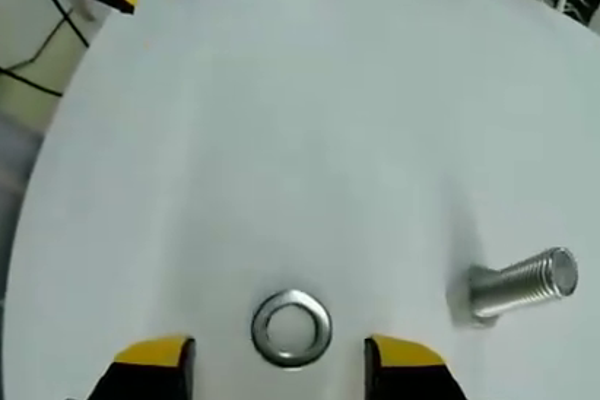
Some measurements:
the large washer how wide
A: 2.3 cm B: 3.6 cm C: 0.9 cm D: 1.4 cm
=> B
